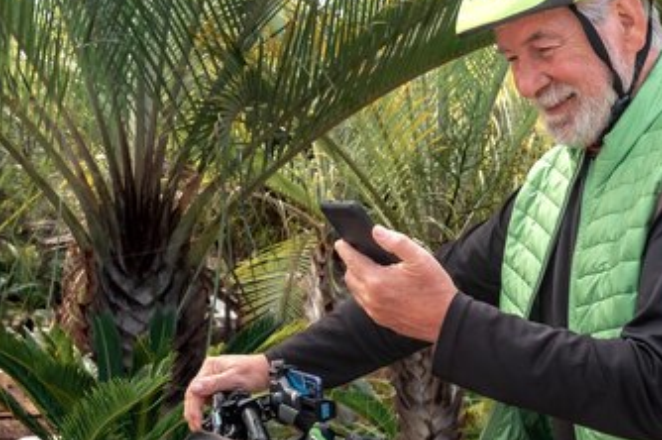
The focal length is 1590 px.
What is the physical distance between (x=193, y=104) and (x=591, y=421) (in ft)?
17.2

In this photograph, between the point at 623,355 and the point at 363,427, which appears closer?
the point at 623,355

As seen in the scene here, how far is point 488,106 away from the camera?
308 inches

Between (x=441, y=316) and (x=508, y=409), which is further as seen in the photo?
(x=508, y=409)

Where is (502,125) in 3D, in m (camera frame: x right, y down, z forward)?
(0.92, -0.51, 8.59)

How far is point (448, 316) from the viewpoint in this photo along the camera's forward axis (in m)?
2.17

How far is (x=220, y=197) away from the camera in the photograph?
313 inches

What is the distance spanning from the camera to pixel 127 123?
7590mm

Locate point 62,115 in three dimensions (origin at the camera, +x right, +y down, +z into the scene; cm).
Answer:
(-125, -48, 734)

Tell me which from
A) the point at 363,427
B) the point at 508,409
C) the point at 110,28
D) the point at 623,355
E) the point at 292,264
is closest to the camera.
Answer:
the point at 623,355

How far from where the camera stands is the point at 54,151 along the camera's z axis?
7.35 meters

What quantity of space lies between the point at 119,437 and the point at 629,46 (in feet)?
13.4

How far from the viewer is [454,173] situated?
7921 mm

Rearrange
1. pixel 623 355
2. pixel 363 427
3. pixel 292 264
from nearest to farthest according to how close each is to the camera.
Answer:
pixel 623 355 → pixel 363 427 → pixel 292 264

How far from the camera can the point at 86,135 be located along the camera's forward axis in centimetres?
780

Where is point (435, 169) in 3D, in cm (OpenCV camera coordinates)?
(52, -25, 797)

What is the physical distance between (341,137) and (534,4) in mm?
6461

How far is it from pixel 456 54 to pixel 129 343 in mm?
2062

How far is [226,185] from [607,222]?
198 inches

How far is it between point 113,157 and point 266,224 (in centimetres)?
520

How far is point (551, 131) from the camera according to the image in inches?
96.6

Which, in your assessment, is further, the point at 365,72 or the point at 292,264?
the point at 292,264

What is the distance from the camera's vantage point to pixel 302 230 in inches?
457
